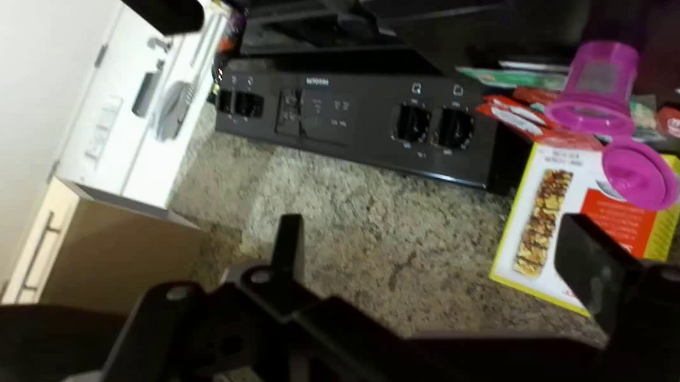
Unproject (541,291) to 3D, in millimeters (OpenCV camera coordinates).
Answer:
(194, 97, 451)

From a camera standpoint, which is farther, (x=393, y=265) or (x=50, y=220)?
(x=50, y=220)

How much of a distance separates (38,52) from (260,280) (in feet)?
8.843

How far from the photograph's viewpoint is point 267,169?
106.7cm

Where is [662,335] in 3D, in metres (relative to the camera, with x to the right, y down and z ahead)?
(0.060, 0.027, 0.087)

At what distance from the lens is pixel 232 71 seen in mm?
1109

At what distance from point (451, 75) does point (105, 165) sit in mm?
1743

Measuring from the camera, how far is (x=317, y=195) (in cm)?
92.3

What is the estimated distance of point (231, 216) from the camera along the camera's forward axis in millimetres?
1113

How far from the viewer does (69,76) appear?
7.822 ft

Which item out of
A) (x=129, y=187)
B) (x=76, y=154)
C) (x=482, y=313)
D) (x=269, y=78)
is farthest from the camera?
(x=76, y=154)

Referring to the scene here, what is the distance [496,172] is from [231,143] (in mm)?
794

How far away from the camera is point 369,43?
2.557 ft

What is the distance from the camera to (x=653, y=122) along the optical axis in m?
0.349

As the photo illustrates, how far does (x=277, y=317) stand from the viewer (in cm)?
10.0

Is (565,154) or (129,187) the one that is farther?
(129,187)

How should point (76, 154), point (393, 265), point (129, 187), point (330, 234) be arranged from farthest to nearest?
point (76, 154), point (129, 187), point (330, 234), point (393, 265)

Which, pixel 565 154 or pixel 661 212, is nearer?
pixel 661 212

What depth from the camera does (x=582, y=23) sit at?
0.271m

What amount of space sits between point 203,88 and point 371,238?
896 millimetres

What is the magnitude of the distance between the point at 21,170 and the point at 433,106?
2.339 m

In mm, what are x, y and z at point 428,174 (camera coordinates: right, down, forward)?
(124, -23, 656)

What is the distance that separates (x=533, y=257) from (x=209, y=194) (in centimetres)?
91.6
